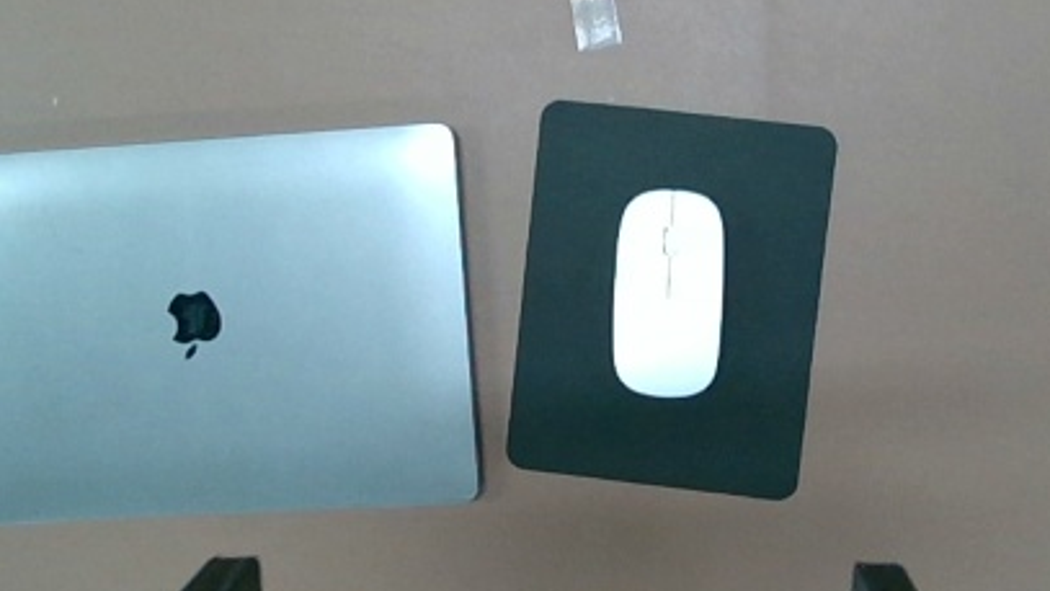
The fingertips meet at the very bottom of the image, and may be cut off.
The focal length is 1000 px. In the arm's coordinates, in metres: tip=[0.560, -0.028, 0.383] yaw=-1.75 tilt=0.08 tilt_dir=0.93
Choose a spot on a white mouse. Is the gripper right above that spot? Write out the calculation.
White mouse: pixel (669, 259)
Going straight down, the gripper lands at: (653, 285)
Gap right in the picture ≈ 0.009 m
Gap up in the picture ≈ 0.014 m
Picture right, in the arm's axes = (cos(yaw), sin(yaw)) = (cos(-1.75), sin(-1.75)) = (-0.178, -0.984)
Picture up, in the arm's axes = (-sin(yaw), cos(yaw)) = (0.984, -0.178)
Move = gap right × picture right + gap up × picture up = 0.009 × (-0.178, -0.984) + 0.014 × (0.984, -0.178) = (0.012, -0.011) m
New position = tip + move = (0.560, -0.028) + (0.012, -0.011) = (0.572, -0.039) m
Distance to move = √(0.012² + (-0.011)²) = 0.016 m
Lined up (within 0.02 m)? 0.016 < 0.02, so yes
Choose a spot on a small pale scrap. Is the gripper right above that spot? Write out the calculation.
Small pale scrap: pixel (594, 9)
Going straight down, the gripper lands at: (653, 285)
Gap right in the picture ≈ -0.030 m
Gap up in the picture ≈ 0.151 m
Picture right, in the arm's axes = (cos(yaw), sin(yaw)) = (cos(-1.75), sin(-1.75)) = (-0.178, -0.984)
Picture up, in the arm's axes = (-sin(yaw), cos(yaw)) = (0.984, -0.178)
Move = gap right × picture right + gap up × picture up = -0.030 × (-0.178, -0.984) + 0.151 × (0.984, -0.178) = (0.154, 0.003) m
New position = tip + move = (0.560, -0.028) + (0.154, 0.003) = (0.714, -0.025) m
Distance to move = √(0.154² + 0.003²) = 0.154 m
Lined up (within 0.02 m)? 0.154 ≥ 0.02, so no
